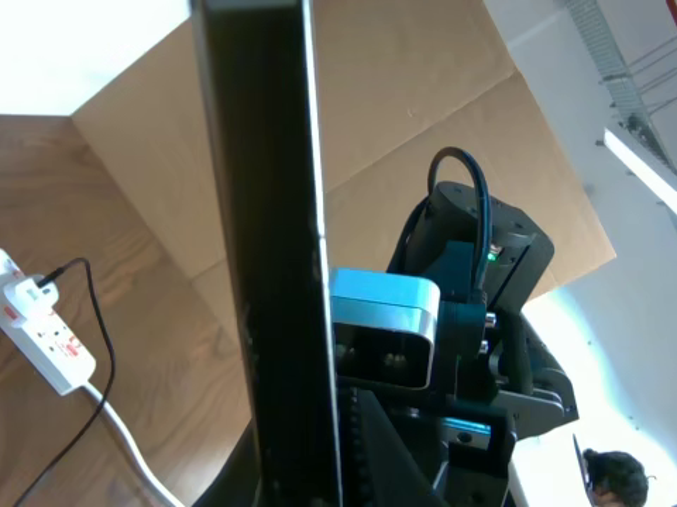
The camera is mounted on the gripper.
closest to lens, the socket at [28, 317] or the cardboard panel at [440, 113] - The socket.
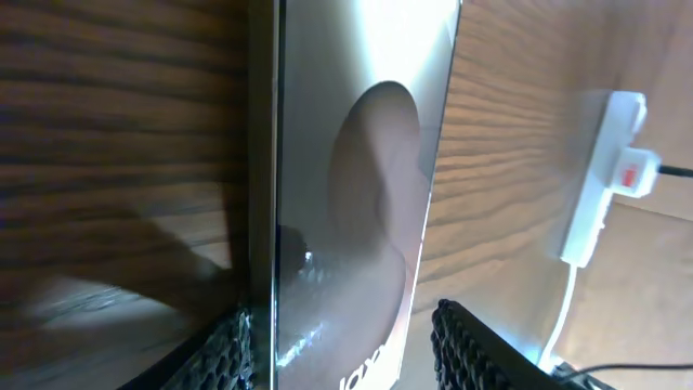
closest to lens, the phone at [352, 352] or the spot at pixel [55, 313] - The spot at pixel [55, 313].
